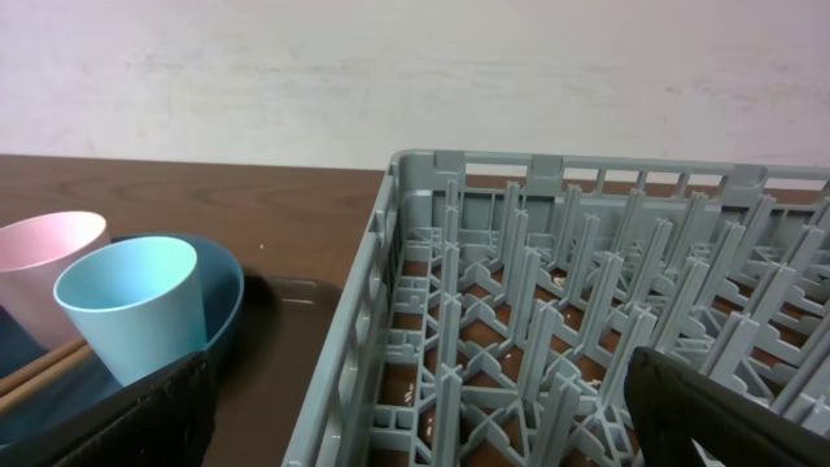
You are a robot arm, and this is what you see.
Tell me which way, left or right, the TCP should go for the brown tray located at (289, 305).
Answer: left
Tell me which way, left or right, the TCP should go for the light blue cup located at (127, 293).
Answer: left
how far ahead along the gripper direction is the light blue cup located at (127, 293)
Report lengths in cm.
Answer: 17
